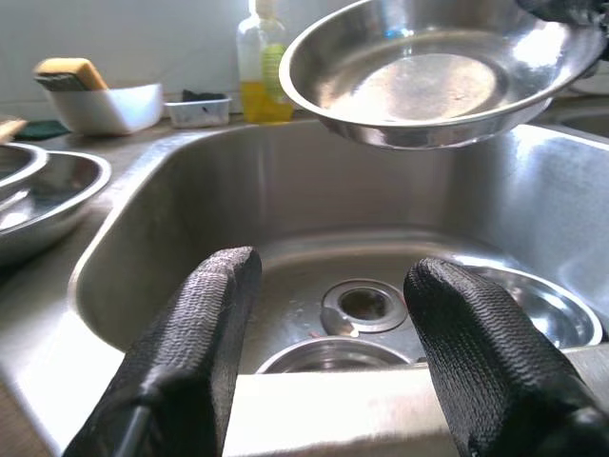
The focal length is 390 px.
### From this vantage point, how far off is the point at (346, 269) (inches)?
22 inches

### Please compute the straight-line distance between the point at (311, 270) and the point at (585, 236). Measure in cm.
33 centimetres

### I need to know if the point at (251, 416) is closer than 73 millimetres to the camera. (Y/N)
N

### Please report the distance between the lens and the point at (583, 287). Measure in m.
0.42 metres

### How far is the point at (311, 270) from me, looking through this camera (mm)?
562 millimetres

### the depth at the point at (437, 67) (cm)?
26 centimetres

